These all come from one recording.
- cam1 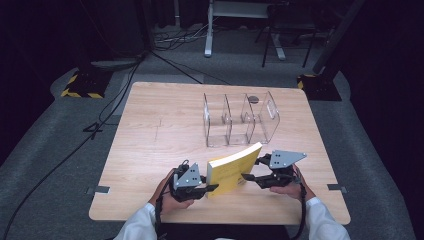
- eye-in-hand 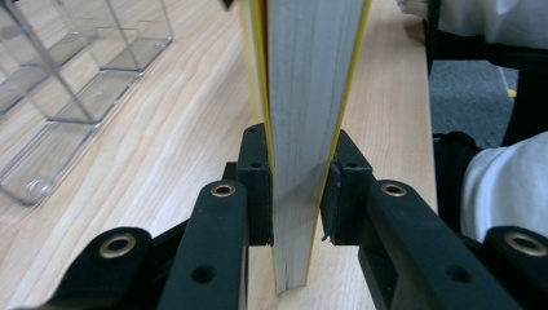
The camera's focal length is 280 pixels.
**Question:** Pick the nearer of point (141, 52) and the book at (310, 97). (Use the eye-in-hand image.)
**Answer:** The book at (310, 97).

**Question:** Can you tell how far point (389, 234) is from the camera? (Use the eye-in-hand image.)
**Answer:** 6.4 cm.

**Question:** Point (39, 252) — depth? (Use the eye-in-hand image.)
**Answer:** 17.3 cm.

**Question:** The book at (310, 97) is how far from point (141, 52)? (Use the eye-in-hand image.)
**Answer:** 31.9 cm.

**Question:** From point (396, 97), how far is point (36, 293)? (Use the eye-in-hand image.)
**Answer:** 29.6 cm.

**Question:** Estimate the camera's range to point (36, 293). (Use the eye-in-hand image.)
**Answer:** 15.8 cm.

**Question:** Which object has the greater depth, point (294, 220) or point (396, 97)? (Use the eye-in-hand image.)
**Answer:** Point (396, 97).

